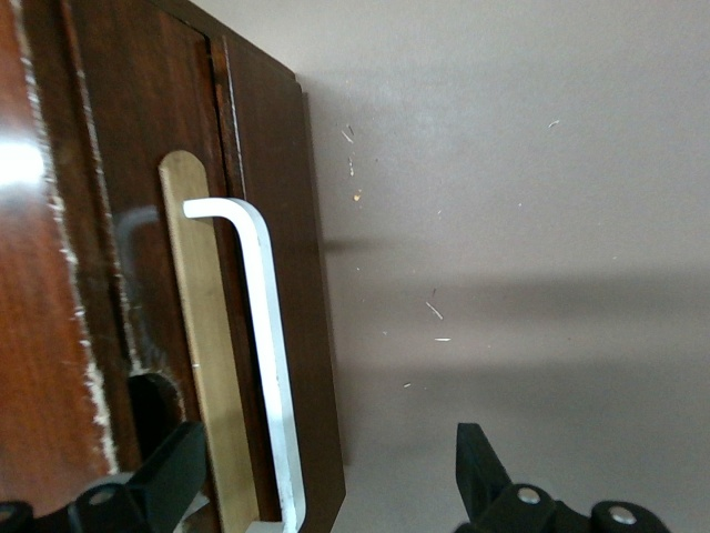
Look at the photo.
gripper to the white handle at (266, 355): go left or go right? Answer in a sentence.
Compared with the jaws, the white handle at (266, 355) is off to the left.

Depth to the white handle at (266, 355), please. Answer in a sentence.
From where the picture was taken, the white handle at (266, 355) is about 183 millimeters away.

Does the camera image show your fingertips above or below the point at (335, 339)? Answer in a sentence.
The fingertips appear below the point at (335, 339) in the camera image.

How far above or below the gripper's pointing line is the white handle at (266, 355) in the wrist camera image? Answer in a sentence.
The up/down offset of the white handle at (266, 355) from the tool axis, in the end effector's frame, is 24 millimeters up.

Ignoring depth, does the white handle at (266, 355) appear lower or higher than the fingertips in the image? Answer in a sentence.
In the image, the white handle at (266, 355) appears higher than the fingertips.

